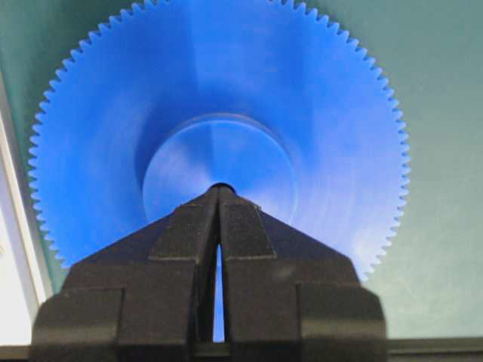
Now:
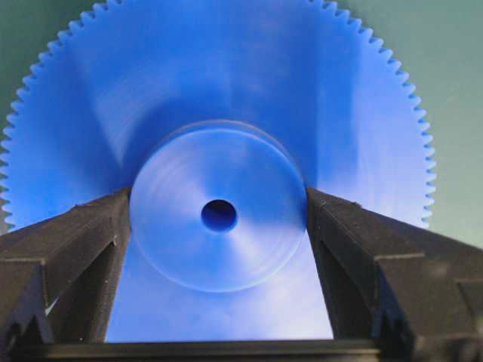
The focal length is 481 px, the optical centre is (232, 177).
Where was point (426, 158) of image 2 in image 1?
[401, 143]
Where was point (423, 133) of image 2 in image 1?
[396, 121]
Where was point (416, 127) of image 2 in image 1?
[390, 116]
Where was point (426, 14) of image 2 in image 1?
[395, 15]
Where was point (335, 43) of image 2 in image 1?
[316, 42]
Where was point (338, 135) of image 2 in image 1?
[323, 123]
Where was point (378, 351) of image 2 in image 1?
on the gripper
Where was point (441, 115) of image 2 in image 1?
[415, 103]
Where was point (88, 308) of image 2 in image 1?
moved
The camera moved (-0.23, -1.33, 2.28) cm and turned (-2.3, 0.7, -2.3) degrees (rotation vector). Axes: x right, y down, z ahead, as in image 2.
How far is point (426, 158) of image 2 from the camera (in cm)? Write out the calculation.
In image 1: (401, 143)
Lens distortion: small
With the camera's turn undone = (401, 143) rotated by (2.3, -0.7, 2.3) degrees = (397, 130)
Disparity in x = 397 − 426 = -29 px
Pixels from centre = 397 − 232 = 165 px
Depth = (focal length × move right − pixels from centre × move ahead) ÷ disparity = (481 × (-0.23) − 165 × 2.28) ÷ (-29) = (-110.63 − 376.2) ÷ (-29) = -486.83 ÷ (-29) = 16.8 cm
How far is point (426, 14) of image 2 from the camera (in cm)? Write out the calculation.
In image 1: (395, 15)
Lens distortion: small
With the camera's turn undone = (395, 15) rotated by (2.3, -0.7, 2.3) degrees = (398, 1)
Disparity in x = 398 − 426 = -28 px
Pixels from centre = 398 − 232 = 166 px
Depth = (focal length × move right − pixels from centre × move ahead) ÷ disparity = (481 × (-0.23) − 166 × 2.28) ÷ (-28) = (-110.63 − 378.48) ÷ (-28) = -489.11 ÷ (-28) = 17.5 cm
